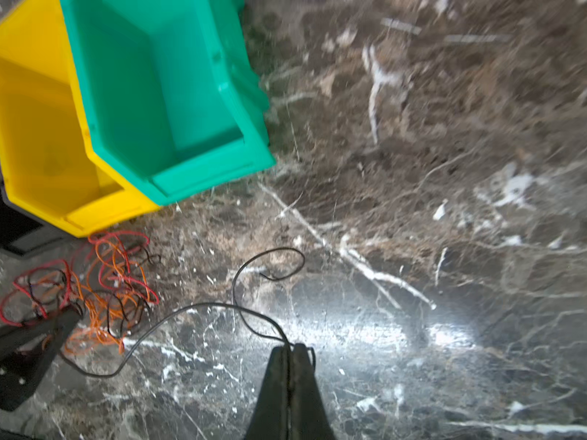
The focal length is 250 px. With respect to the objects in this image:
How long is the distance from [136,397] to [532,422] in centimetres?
38.8

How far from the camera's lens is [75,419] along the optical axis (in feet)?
1.12

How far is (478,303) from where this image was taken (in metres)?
0.18

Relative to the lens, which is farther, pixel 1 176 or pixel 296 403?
pixel 1 176

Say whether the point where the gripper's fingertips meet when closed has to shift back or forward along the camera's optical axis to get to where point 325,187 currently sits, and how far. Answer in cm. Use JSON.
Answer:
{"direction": "forward", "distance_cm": 11.5}

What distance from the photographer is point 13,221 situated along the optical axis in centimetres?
30.1

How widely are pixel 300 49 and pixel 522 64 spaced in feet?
0.52

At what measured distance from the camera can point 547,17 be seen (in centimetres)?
15.8

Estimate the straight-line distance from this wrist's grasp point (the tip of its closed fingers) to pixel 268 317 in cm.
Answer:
14.6

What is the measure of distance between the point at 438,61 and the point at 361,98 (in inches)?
2.19

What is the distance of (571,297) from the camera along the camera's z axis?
0.16m

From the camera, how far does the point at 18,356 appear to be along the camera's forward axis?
0.24 m

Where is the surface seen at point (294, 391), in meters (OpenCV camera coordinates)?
(0.000, 0.046, 0.072)

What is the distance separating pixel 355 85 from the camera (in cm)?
19.6

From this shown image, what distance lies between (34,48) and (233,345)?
33.0 cm

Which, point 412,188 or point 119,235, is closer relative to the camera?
point 412,188

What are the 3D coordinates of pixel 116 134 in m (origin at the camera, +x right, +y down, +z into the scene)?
(-0.138, -0.063, 0.188)

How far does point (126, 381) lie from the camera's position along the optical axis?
30.3 cm

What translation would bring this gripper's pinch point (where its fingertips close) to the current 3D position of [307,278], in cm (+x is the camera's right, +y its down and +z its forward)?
(1.5, -0.1, 12.5)

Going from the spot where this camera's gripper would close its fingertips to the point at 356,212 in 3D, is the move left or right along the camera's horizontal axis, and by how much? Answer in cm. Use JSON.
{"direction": "right", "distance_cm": 5.4}

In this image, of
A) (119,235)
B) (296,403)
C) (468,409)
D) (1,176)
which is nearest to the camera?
(296,403)

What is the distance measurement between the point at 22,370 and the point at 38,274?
15.9cm

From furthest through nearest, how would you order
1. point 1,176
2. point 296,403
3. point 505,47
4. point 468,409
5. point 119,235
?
point 119,235
point 1,176
point 468,409
point 505,47
point 296,403

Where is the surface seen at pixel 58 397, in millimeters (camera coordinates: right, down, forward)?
(-338, 239, 350)

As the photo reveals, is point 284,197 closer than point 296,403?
No

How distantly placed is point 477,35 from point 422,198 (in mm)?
109

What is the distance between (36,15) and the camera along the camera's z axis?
7.98 inches
